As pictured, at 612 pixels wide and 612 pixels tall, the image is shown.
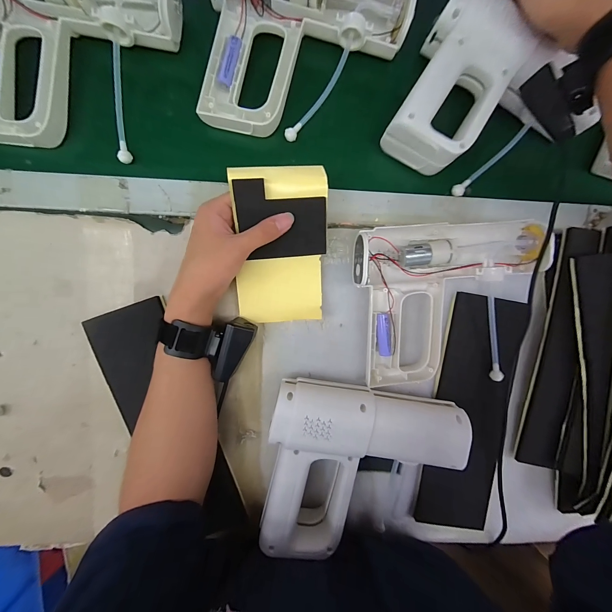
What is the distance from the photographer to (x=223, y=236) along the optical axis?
0.910 feet

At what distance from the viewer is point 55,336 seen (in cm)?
33.4

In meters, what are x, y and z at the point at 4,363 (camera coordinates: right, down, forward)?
(-0.356, 0.068, 0.327)

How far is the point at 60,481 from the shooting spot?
0.341 metres

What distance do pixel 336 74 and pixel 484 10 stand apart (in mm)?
156

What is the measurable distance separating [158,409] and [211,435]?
0.212 feet

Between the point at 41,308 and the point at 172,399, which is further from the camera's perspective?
the point at 41,308

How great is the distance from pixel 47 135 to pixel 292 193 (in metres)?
0.278

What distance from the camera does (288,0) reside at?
0.298 meters

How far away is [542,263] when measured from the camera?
307 millimetres

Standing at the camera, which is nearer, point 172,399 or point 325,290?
point 172,399

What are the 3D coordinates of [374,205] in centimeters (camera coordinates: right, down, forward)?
(8.6, -12.7, 35.0)

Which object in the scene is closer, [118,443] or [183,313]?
[183,313]

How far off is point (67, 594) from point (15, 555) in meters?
0.554

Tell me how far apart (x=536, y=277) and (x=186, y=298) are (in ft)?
1.246

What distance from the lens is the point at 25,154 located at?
1.029 feet

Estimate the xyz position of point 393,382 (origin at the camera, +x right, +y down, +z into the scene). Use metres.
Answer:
(0.106, 0.092, 0.335)

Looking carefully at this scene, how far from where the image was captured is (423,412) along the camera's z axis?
0.963 feet

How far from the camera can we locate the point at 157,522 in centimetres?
29.8

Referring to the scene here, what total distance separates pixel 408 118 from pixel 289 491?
0.412m

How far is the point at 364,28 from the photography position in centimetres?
30.0
